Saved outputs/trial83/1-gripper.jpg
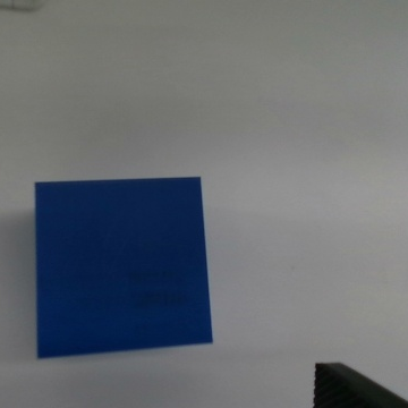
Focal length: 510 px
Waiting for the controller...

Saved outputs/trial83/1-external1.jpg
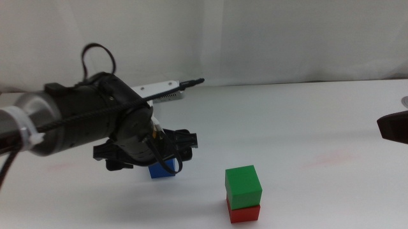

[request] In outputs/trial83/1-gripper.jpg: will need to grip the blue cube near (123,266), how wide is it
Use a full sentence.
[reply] The blue cube near (123,266) is approximately 49 mm in width.
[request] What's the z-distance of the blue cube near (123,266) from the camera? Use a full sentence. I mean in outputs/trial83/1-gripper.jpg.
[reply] The blue cube near (123,266) lies at roughly 147 mm from the camera.
